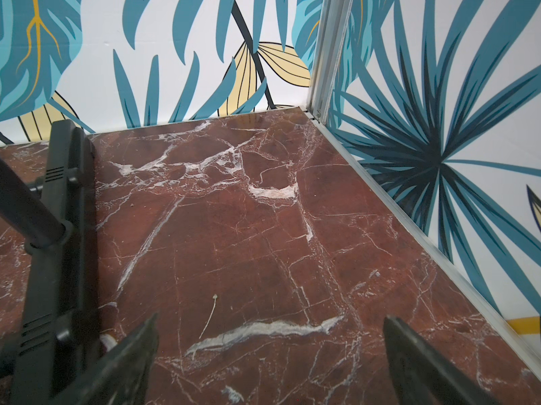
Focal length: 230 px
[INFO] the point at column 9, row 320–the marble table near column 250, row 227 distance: 8.3in
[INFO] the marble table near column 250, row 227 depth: 10.1in
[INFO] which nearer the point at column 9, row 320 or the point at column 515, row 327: the point at column 9, row 320
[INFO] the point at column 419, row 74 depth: 11.2in
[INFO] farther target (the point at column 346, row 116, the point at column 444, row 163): the point at column 346, row 116
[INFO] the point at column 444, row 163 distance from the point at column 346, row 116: 7.9in
